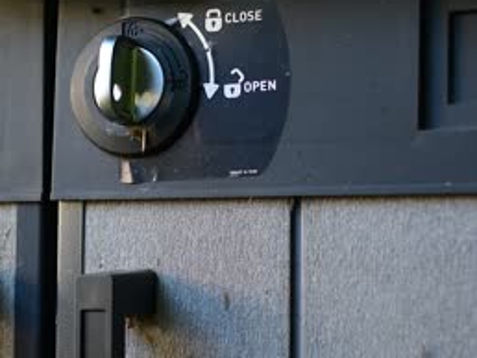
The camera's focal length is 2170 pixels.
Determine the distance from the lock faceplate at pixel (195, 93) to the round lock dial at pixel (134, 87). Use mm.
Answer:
About 27 millimetres.
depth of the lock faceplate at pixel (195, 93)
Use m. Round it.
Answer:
Depth: 0.94 metres.
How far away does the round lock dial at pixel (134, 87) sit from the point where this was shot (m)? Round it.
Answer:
0.94 metres.
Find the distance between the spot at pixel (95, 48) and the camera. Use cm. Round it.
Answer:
It's 95 centimetres away.
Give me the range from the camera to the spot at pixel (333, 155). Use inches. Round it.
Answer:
Somewhere near 36 inches.
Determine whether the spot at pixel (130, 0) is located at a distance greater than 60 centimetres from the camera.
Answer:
Yes.
